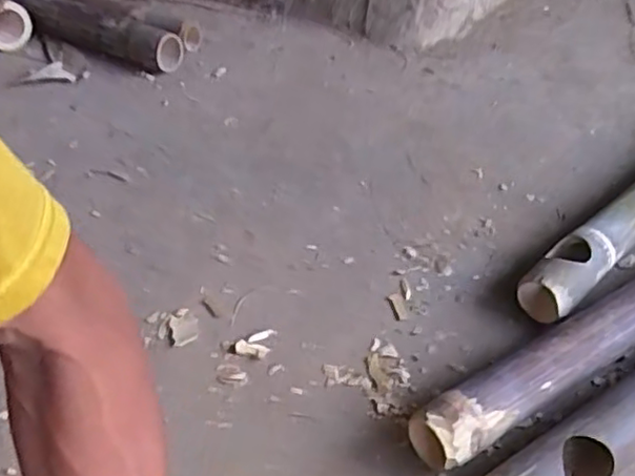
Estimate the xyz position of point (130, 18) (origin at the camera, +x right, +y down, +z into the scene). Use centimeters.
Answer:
(-26.8, -32.5, 107.3)

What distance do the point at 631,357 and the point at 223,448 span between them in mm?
402

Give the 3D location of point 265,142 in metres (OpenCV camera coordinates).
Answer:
(-0.065, -0.128, 0.936)

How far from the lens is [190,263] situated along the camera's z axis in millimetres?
767

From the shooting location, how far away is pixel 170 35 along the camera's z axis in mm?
1052

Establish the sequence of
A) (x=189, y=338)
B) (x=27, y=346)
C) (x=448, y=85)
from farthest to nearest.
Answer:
(x=448, y=85) > (x=189, y=338) > (x=27, y=346)

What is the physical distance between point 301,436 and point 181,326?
0.170 metres

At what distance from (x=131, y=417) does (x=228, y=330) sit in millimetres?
362

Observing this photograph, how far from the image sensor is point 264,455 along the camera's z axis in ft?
1.970

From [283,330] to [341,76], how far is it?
0.546 metres

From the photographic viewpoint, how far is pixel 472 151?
958 millimetres

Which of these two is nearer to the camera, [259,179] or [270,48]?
[259,179]

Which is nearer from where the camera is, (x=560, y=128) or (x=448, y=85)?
(x=560, y=128)

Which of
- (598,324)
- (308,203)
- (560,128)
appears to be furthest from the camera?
(560,128)

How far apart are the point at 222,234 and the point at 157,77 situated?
0.357m

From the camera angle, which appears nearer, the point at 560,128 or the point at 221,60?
the point at 560,128

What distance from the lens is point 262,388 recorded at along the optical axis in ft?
2.124

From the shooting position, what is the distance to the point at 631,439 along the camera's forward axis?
0.537 m

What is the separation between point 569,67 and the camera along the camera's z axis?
3.675ft

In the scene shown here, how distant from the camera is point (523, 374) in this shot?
0.577 metres

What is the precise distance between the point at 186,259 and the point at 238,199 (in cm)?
11.3

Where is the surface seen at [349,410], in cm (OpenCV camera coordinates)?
(3.1, 15.9, 62.7)

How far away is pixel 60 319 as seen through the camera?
1.038 feet
